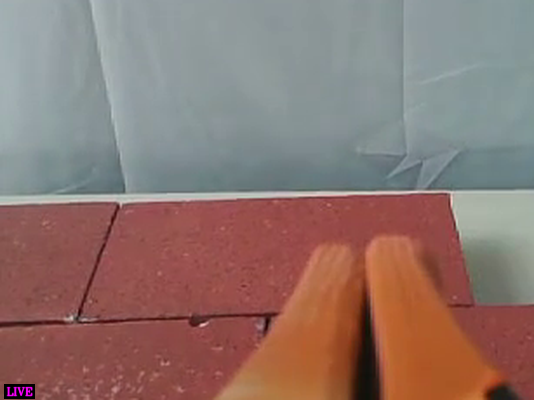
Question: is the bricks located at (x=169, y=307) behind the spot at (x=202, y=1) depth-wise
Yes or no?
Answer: No

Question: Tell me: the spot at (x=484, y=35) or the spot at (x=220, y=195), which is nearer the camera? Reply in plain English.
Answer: The spot at (x=484, y=35) is closer.

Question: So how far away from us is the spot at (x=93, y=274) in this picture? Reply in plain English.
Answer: Roughly 58 cm.

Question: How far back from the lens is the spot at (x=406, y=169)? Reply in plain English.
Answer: Its depth is about 75 cm.

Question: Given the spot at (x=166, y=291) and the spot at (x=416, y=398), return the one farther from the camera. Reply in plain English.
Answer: The spot at (x=166, y=291) lies farther out.

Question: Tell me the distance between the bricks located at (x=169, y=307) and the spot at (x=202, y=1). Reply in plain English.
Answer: My estimate is 26 cm.

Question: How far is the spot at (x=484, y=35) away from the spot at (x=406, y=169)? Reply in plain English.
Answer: It comes to 15 cm.

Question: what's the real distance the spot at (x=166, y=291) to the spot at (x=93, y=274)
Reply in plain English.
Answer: I get 5 cm.

